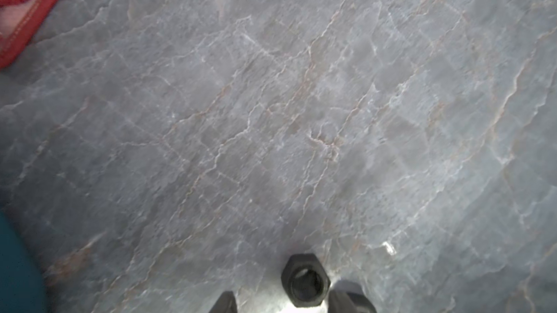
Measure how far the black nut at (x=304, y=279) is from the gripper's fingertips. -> ~4 cm
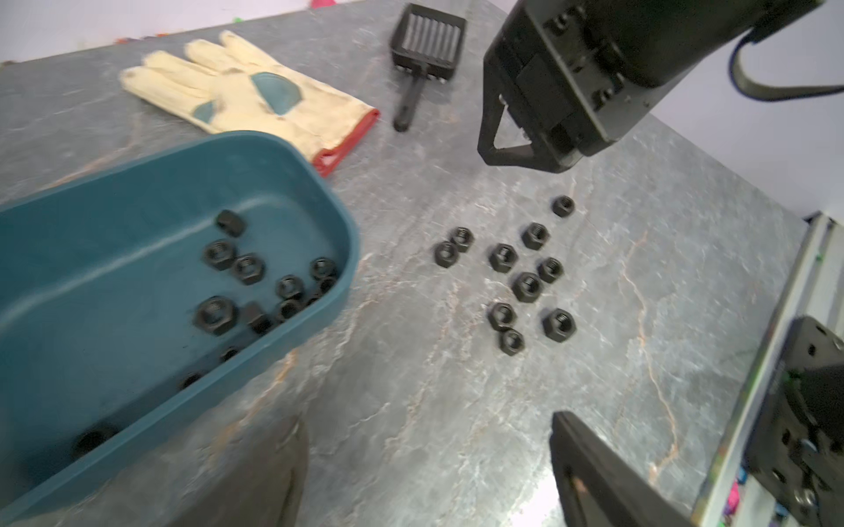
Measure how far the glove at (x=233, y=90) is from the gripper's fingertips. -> ~38 cm
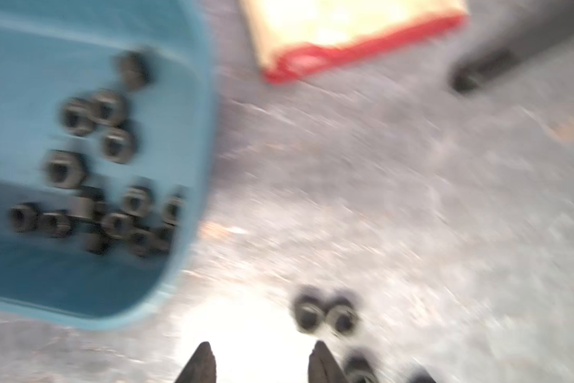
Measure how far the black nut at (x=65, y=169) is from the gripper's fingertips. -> ~17 cm
